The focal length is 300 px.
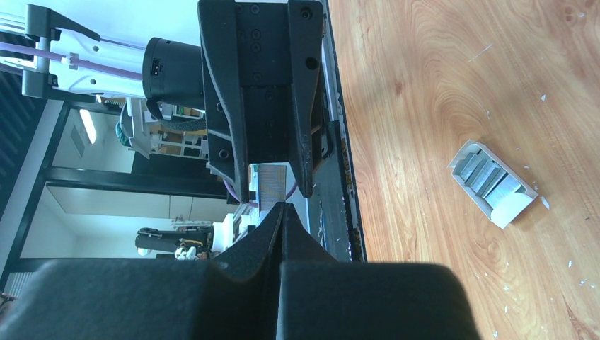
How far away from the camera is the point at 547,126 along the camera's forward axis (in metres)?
0.200

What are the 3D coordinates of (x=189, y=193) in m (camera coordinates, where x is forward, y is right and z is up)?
(4.213, -1.486, -0.343)

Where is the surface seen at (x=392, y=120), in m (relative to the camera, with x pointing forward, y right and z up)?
(0.357, 0.111, 0.056)

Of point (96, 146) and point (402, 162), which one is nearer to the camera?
point (402, 162)

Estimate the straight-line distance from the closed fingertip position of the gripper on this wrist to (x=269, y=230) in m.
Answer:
0.046

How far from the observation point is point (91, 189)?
12.843 feet

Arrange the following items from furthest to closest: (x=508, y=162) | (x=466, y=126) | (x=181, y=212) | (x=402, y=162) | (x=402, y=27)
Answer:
(x=181, y=212) → (x=402, y=27) → (x=402, y=162) → (x=466, y=126) → (x=508, y=162)

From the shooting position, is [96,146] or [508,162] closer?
[508,162]

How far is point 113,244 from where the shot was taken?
430.7cm

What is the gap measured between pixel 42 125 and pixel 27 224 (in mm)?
1269

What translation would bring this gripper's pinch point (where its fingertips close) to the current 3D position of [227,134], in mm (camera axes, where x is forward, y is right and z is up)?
(32, -36, 40)

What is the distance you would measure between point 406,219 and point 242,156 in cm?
22.9

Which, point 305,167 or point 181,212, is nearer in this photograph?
point 305,167

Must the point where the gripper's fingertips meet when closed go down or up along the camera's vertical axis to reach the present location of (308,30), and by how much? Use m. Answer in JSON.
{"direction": "up", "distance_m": 0.100}

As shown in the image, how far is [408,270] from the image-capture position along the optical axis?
33 mm

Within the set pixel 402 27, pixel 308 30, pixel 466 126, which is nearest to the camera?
pixel 308 30

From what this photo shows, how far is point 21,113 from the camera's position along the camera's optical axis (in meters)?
3.618

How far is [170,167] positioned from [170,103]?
4759 mm

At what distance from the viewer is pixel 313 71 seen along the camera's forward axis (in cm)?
17.1

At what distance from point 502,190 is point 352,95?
278 mm

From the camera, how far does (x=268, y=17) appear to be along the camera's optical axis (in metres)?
0.184

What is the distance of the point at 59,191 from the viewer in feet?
12.647

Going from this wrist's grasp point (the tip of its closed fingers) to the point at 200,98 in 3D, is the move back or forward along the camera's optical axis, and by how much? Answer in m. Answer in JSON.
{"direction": "forward", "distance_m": 0.116}

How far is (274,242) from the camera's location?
9.1 cm

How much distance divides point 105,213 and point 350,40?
464.2 centimetres

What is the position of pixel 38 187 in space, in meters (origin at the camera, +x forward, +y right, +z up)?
(3.677, -3.157, -0.233)

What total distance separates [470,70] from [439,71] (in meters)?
0.038
